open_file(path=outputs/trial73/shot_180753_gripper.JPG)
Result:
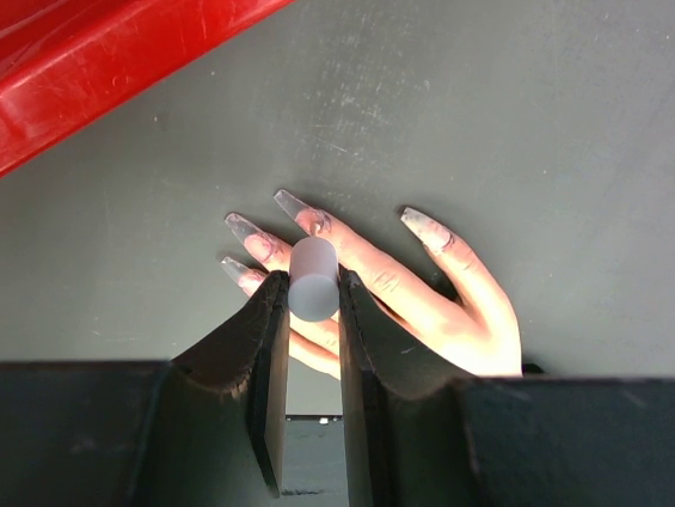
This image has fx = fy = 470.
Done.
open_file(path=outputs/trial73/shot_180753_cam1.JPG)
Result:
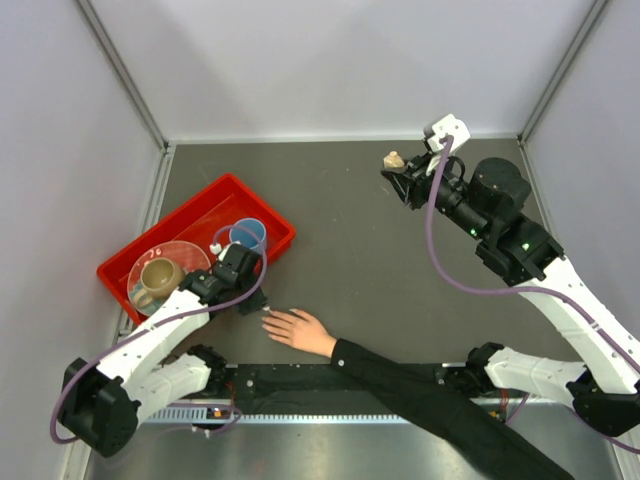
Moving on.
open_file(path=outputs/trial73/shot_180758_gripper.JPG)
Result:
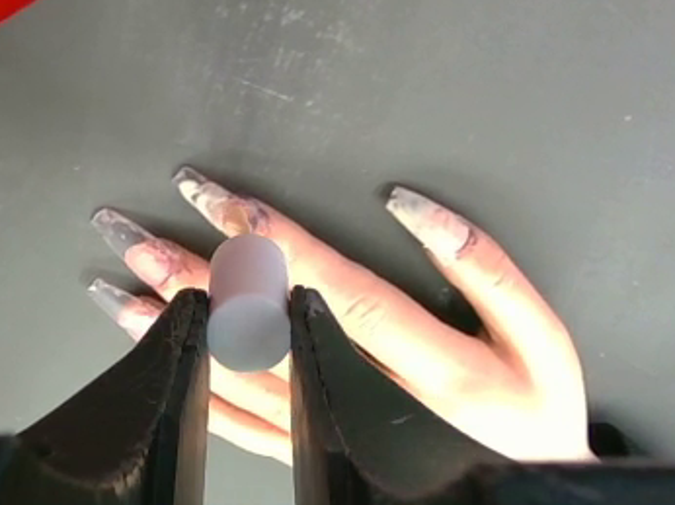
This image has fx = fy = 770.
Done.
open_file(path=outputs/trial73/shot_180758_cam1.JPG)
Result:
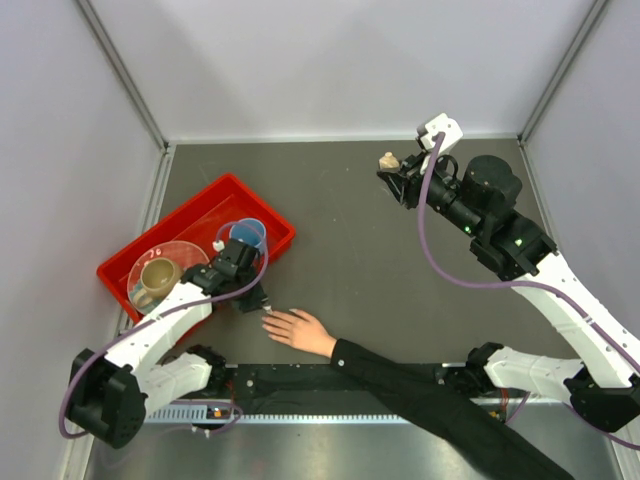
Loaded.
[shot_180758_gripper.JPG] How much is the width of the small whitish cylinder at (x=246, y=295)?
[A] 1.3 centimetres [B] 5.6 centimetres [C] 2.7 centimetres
[A] 1.3 centimetres
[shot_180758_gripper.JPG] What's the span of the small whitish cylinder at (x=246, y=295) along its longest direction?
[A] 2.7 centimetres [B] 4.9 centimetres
[A] 2.7 centimetres
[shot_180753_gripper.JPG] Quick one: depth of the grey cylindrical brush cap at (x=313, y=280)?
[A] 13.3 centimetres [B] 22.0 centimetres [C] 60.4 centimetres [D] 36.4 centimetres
[A] 13.3 centimetres
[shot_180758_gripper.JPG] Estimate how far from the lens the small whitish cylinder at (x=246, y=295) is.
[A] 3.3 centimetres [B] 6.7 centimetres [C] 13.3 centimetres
[C] 13.3 centimetres
